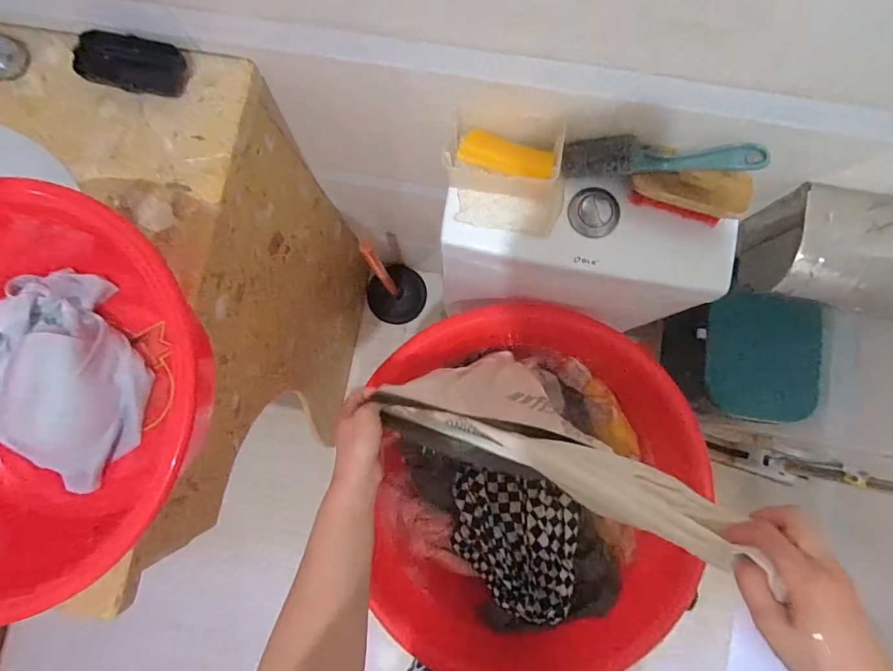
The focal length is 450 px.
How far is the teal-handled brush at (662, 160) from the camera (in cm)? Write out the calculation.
Edges: (562, 157), (767, 149)
Real size parallel to the image plane ~ 21.8 cm
Size in the image = sqrt((767 - 562)**2 + (157 - 149)**2) = 205 px
Depth = focal length * real size / size in the image = 450 * 21.8 / 205 = 47.9 cm
